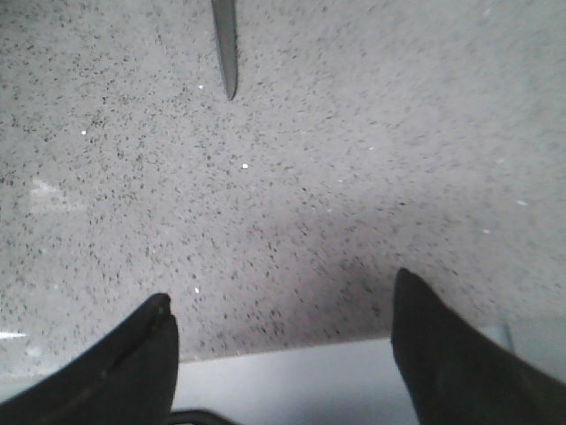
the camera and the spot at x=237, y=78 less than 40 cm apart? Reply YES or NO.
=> YES
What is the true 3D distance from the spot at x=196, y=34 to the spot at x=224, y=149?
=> Approximately 8.4 cm
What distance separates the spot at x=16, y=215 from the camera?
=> Approximately 25.6 cm
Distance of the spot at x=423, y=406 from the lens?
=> Approximately 9.9 cm
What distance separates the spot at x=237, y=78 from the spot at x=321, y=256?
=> Approximately 12.6 cm
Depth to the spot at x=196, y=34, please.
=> Approximately 29.0 cm
